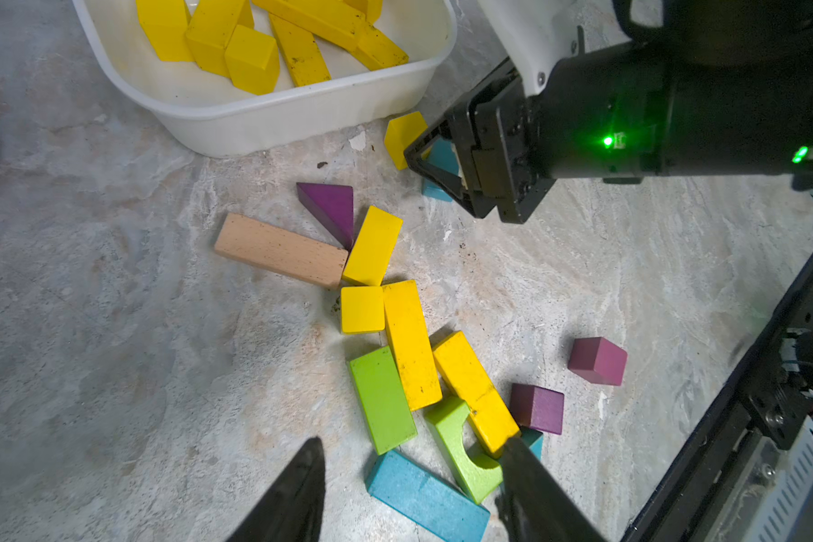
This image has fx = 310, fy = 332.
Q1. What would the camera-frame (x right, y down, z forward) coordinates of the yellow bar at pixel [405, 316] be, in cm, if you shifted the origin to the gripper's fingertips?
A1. (-0.6, -2.0, 14.2)

